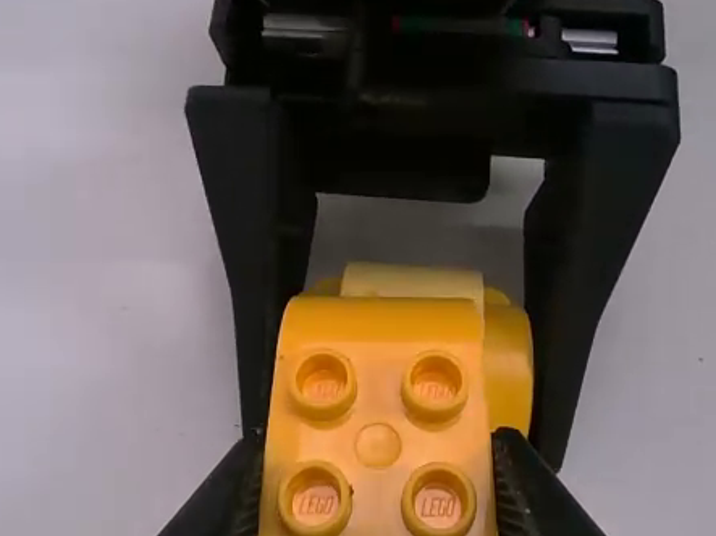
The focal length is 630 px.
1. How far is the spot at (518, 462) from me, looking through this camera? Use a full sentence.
The spot at (518, 462) lies at roughly 8.1 cm from the camera.
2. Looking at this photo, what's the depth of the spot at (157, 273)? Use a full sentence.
Seen from the camera, the spot at (157, 273) lies at a depth of 19.5 cm.
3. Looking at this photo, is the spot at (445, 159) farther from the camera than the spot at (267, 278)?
yes
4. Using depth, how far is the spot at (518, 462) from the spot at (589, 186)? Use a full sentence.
The Euclidean distance from the spot at (518, 462) to the spot at (589, 186) measures 6.6 cm.
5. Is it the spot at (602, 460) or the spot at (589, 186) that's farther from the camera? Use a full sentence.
In terms of distance to the camera, between the spot at (602, 460) and the spot at (589, 186) the larger belongs to the spot at (602, 460).
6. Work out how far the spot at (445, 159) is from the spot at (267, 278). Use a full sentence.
The vector from the spot at (445, 159) to the spot at (267, 278) has a length of 6.1 cm.
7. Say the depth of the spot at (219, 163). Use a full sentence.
From the lens, the spot at (219, 163) is about 13.3 cm away.
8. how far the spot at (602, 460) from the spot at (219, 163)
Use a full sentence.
The Euclidean distance from the spot at (602, 460) to the spot at (219, 163) measures 11.6 cm.
